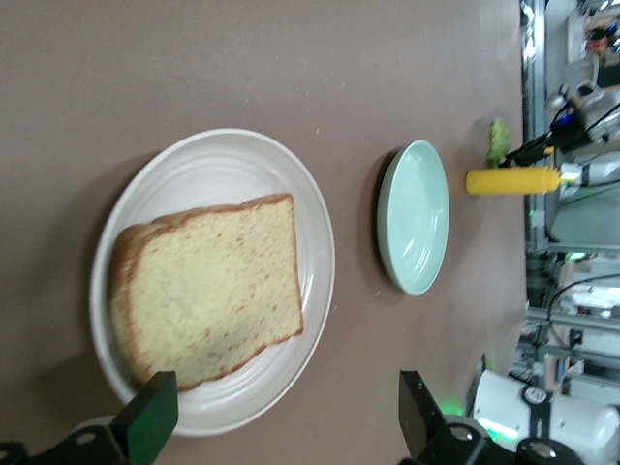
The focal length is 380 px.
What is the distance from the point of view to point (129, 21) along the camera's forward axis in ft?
0.692

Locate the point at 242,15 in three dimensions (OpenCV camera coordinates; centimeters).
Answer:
(-5.2, -16.3, 27.5)

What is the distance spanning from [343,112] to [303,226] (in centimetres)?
14.1

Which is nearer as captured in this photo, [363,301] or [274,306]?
[274,306]

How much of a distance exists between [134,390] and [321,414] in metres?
0.224

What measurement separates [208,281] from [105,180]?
0.273ft

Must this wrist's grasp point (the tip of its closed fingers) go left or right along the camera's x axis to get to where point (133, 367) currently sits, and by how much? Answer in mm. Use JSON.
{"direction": "left", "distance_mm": 86}

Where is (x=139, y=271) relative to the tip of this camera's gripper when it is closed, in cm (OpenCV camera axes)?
(-8.3, -4.3, 3.7)

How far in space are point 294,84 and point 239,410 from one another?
0.858ft

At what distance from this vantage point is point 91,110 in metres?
0.198

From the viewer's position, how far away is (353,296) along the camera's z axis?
41.3 cm

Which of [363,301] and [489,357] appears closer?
[363,301]

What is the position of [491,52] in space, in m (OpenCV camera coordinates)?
(0.407, -0.420, 0.850)

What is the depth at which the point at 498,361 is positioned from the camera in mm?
1042

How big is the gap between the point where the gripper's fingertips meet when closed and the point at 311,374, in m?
0.207

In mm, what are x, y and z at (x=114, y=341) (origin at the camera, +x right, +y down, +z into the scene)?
(-104, 55, 195)

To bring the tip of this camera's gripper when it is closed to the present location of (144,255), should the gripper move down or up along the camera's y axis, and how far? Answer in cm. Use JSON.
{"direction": "up", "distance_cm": 5.2}

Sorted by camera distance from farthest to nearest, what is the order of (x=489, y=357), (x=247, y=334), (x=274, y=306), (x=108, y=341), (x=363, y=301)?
(x=489, y=357)
(x=363, y=301)
(x=274, y=306)
(x=247, y=334)
(x=108, y=341)

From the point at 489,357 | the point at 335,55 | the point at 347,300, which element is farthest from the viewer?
the point at 489,357

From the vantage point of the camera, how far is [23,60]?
0.572 ft

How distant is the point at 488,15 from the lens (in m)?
0.822

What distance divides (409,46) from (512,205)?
2.630 feet

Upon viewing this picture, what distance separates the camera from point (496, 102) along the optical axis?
90.2 centimetres

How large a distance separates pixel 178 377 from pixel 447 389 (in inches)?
23.59

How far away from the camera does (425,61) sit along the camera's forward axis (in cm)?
54.7

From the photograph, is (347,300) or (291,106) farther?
(347,300)

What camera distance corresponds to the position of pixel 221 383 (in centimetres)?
25.6
